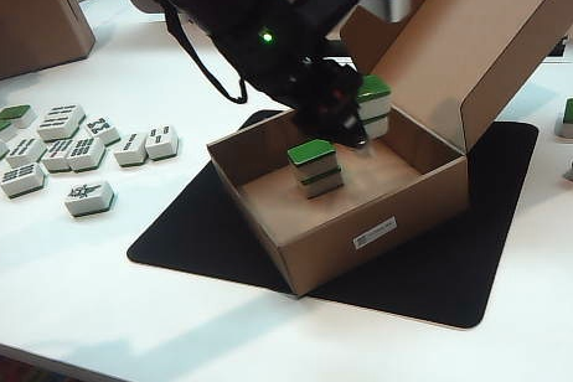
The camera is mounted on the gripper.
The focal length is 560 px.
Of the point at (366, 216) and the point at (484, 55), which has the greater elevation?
The point at (484, 55)
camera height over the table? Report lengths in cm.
35.6 cm
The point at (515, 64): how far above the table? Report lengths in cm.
13.0 cm
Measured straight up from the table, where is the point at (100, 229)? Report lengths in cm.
0.0 cm
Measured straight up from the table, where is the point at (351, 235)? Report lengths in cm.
4.4 cm
